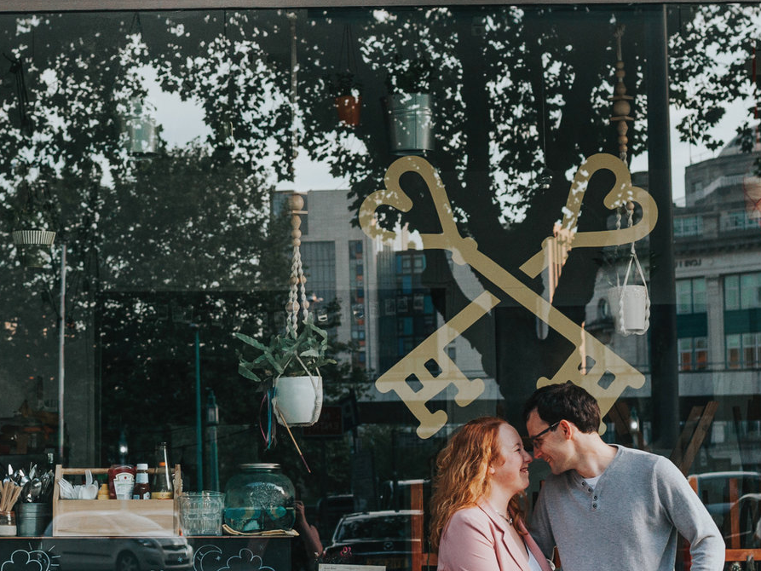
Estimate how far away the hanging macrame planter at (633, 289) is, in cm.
581.6
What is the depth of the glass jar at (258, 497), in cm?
577.3
